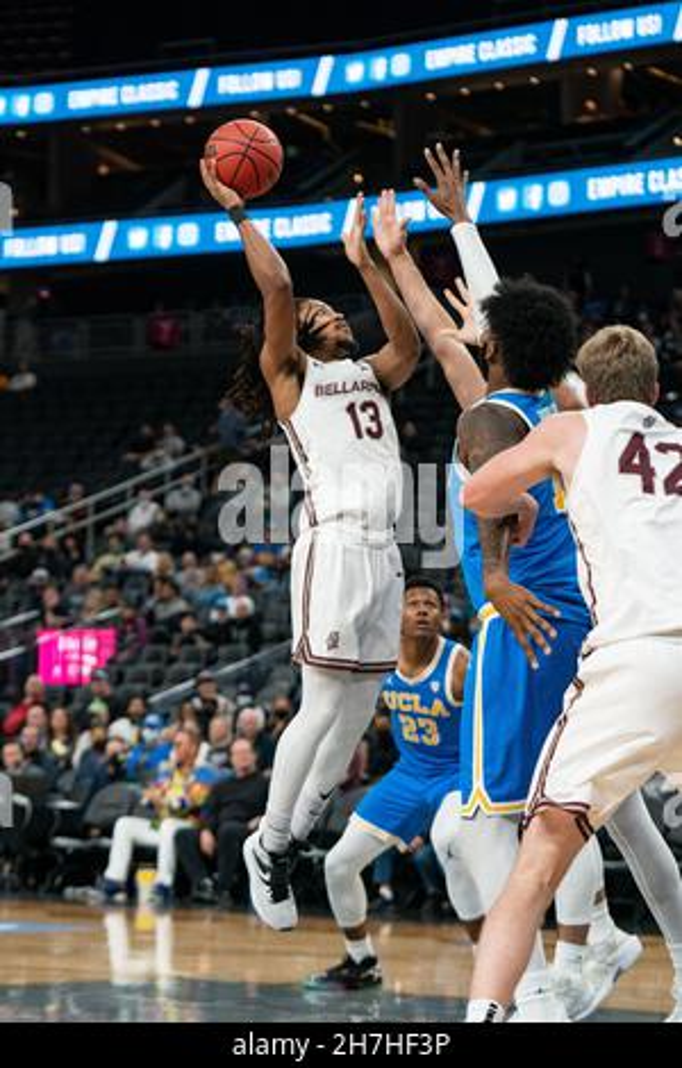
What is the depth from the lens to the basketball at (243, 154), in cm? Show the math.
Opposite edges: (246, 118), (246, 201)
Actual span parallel to the image plane ~ 29.1 cm
Apparent span = 201 - 118 = 83 px
Focal length ~ 1850 px
Depth = focal length * actual span / apparent span = 1850 * 29.1 / 83 = 648.6 cm
